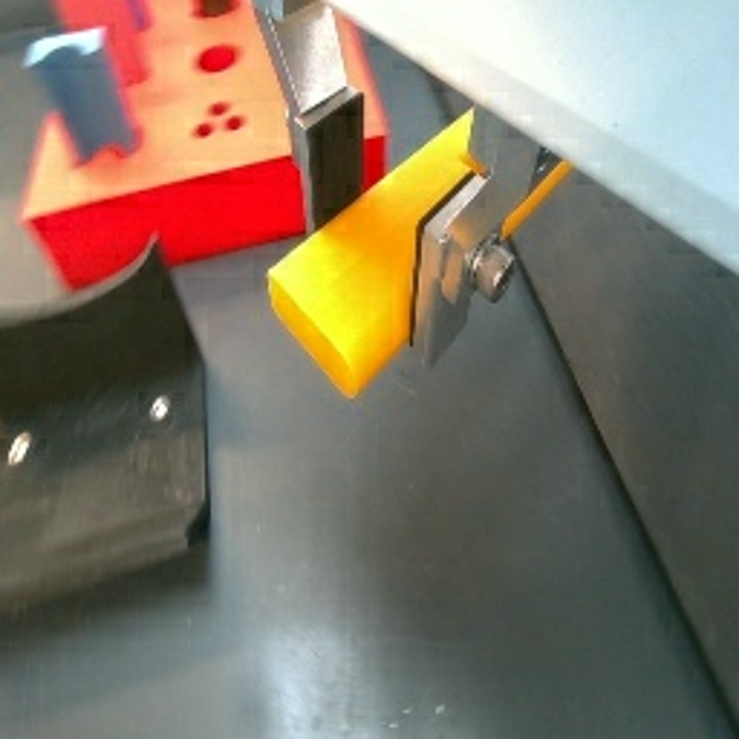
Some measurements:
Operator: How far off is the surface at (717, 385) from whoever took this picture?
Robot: 7.8 inches
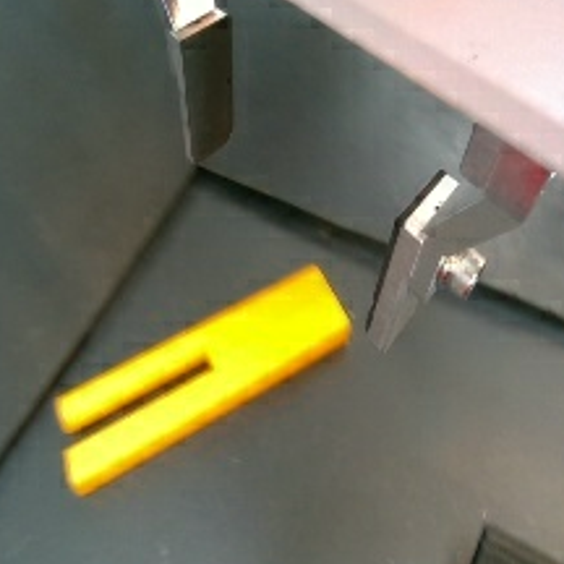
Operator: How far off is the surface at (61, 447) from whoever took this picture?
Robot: 7.8 inches
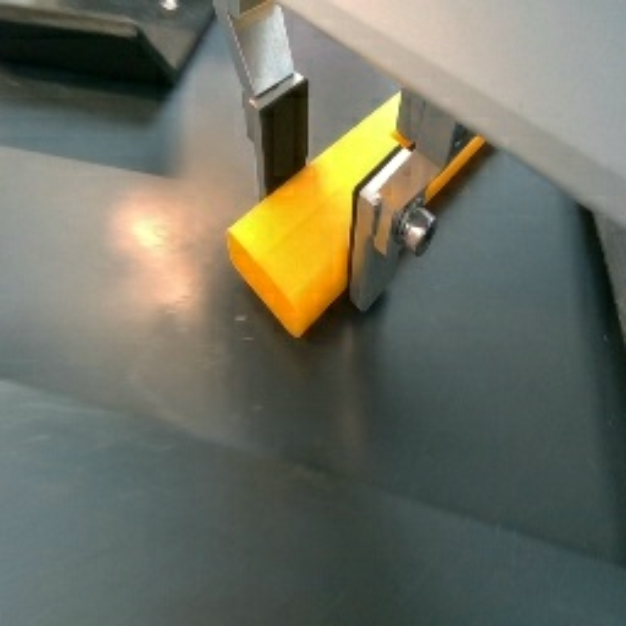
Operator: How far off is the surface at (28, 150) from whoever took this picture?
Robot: 7.4 inches
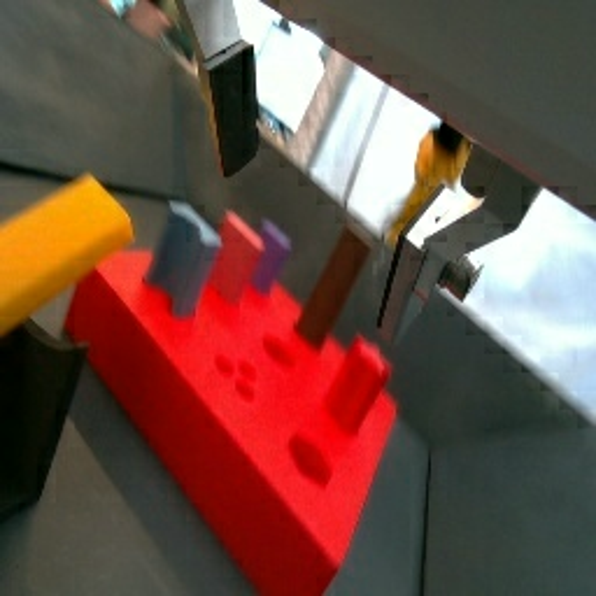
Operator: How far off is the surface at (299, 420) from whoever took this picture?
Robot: 10.7 inches
